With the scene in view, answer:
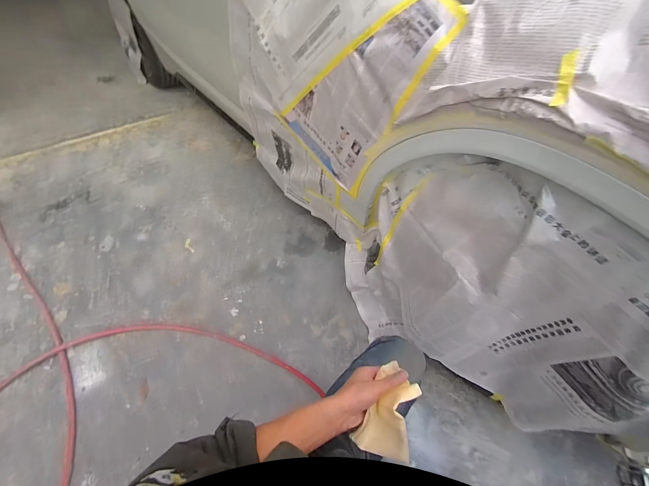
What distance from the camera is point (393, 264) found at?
84.6 cm

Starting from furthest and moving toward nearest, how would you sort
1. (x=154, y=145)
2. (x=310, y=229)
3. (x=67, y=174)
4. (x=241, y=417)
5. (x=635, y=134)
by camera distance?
(x=154, y=145)
(x=67, y=174)
(x=310, y=229)
(x=241, y=417)
(x=635, y=134)

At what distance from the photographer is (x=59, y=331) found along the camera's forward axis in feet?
3.213

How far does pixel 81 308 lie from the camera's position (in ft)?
3.432

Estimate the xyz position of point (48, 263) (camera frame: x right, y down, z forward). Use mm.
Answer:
(-1128, 83, 1162)

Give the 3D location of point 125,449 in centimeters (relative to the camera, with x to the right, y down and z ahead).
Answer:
(-55.1, 57.3, 78.7)

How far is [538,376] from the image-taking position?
0.634 m

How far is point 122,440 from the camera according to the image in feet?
2.615

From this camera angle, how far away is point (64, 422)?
2.674 feet

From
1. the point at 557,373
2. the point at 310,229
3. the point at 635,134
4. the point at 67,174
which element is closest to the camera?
the point at 635,134

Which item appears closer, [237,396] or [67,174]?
[237,396]

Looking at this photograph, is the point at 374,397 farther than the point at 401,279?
No

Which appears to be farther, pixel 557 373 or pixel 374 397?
pixel 557 373

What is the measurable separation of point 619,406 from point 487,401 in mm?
411

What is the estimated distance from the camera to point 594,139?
0.359m

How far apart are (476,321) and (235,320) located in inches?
30.63

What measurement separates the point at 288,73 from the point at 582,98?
0.652 meters

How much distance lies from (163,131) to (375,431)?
203.8cm

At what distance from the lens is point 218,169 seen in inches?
61.76

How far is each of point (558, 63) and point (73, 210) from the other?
1.786 meters

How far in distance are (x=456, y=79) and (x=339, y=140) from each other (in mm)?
349

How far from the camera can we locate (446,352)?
749 millimetres

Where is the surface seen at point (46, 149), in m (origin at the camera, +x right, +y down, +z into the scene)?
(-1.617, -0.545, 1.653)
